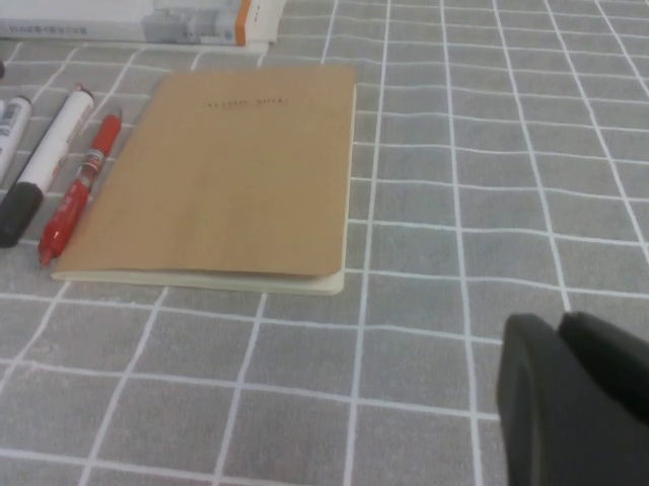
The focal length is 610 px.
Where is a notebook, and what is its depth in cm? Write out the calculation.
Position in the image: (224, 173)
Edge pixels: (112, 167), (349, 182)
Size in pixels = √((349 − 112)² + (182 − 167)²) = 237 px
Physical size ≈ 13.9 cm
Distance = focal length × physical size ÷ size in pixels = 610 × 13.9 ÷ 237 = 35.8 cm
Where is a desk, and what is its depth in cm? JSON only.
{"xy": [455, 304], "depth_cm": 28.8}
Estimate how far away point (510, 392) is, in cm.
11.3
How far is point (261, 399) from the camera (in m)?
0.250
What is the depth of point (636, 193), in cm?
35.1
